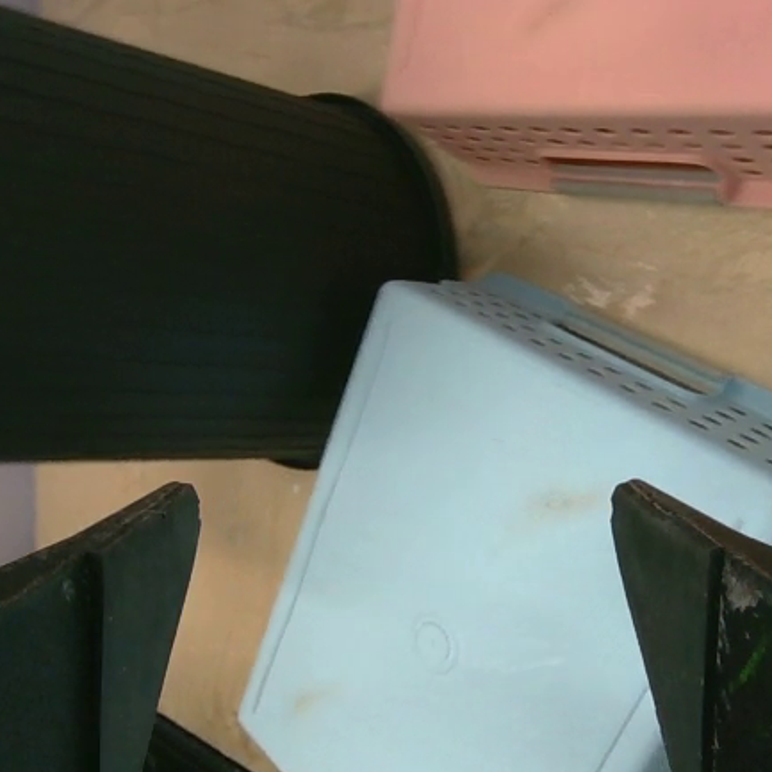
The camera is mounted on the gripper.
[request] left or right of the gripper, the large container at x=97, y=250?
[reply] Left
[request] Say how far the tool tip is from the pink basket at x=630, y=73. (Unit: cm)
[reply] Approximately 18.0 centimetres
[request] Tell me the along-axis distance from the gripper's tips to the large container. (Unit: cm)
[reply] Approximately 12.5 centimetres
